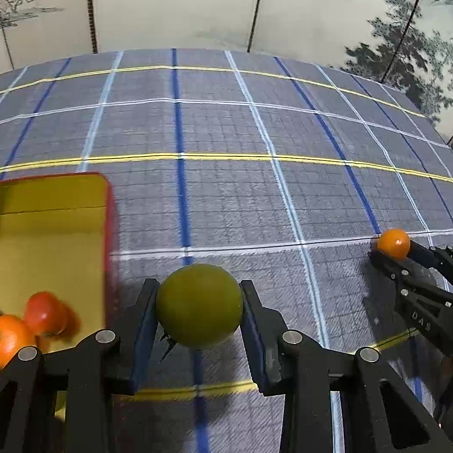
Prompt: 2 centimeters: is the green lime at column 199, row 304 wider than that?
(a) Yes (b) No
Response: a

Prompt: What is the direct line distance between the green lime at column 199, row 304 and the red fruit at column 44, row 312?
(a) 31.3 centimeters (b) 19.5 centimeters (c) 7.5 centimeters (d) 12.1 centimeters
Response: d

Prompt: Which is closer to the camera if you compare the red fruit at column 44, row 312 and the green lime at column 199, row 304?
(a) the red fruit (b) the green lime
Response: b

